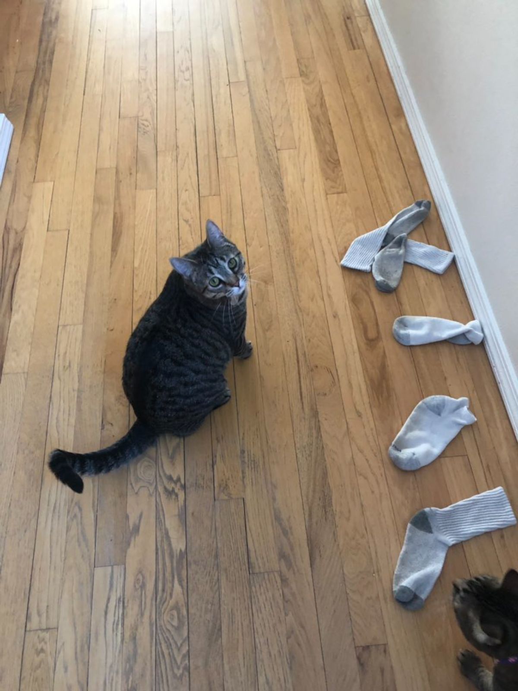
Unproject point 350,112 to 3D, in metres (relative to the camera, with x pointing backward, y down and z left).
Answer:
(-2.19, -1.01, -0.40)

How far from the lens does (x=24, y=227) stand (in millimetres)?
1988

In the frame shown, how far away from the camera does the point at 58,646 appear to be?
4.34ft

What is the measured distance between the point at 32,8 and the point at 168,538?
107 inches

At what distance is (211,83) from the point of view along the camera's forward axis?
231cm

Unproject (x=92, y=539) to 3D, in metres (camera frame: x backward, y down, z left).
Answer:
(-1.44, 0.55, 0.47)

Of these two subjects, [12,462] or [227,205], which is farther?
[227,205]

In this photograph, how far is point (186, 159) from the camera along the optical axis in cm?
211

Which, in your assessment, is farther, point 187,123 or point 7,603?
point 187,123

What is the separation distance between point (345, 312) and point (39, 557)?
1.21 meters

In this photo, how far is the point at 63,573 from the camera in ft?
4.61

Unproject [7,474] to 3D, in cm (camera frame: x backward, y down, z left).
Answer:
(-154, 39, 76)

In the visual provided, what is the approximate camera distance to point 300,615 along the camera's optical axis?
1334 millimetres

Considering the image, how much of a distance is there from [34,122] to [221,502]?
187cm

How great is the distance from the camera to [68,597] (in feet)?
4.51

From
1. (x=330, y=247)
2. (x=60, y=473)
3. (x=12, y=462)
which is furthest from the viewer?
(x=330, y=247)

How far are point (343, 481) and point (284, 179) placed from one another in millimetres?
1212

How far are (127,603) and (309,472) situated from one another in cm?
61

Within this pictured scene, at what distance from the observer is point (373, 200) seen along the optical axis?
1.98 m

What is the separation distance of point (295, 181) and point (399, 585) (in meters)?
1.49

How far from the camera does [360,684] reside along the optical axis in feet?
4.12

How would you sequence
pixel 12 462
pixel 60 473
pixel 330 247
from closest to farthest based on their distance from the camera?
pixel 60 473 < pixel 12 462 < pixel 330 247
